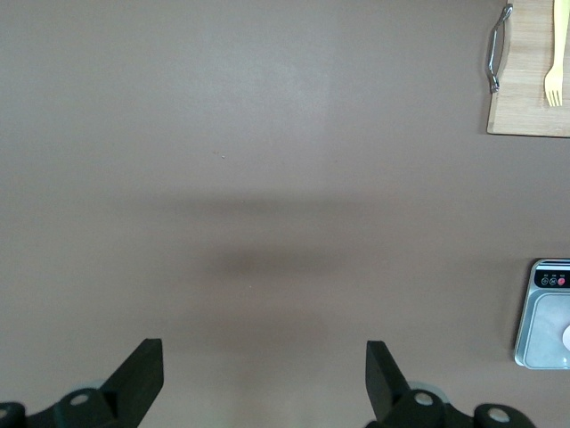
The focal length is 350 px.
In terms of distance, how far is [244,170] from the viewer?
529 mm

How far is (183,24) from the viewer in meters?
0.48

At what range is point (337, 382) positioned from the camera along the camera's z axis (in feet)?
2.05

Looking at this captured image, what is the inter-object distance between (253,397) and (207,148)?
0.45m

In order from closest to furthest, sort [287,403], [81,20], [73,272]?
[81,20] < [73,272] < [287,403]

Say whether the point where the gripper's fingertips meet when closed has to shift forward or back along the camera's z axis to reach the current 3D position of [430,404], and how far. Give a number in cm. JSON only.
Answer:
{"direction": "back", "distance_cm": 6.3}

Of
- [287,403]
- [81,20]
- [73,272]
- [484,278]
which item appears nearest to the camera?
[81,20]

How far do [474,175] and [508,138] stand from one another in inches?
2.97

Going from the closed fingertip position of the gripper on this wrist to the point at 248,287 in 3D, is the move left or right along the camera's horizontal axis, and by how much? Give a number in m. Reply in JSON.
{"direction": "left", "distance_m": 0.056}

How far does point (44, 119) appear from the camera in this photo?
19.61 inches

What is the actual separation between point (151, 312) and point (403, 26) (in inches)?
23.31

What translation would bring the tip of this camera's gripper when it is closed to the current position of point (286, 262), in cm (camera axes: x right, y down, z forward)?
(0.8, 1.1, 40.3)

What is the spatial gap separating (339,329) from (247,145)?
0.35 meters

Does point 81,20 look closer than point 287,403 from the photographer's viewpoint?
Yes

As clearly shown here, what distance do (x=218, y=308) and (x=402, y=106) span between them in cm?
43.6

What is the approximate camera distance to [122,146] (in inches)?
20.17

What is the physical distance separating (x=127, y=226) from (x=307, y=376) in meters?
0.40

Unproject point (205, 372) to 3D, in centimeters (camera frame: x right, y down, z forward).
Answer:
(-14.6, 27.2, 60.7)

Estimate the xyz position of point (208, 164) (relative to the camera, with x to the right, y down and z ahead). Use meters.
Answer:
(-0.120, -0.081, 0.524)

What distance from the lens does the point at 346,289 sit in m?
0.58

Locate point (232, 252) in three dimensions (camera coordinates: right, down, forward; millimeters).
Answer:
(-90, 56, 559)

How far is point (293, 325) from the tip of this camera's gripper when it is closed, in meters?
0.45

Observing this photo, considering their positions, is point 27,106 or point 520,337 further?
point 520,337

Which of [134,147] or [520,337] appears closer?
[134,147]

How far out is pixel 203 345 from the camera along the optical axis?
1.950 ft

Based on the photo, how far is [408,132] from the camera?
52.7cm

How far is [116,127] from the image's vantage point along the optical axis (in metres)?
0.51
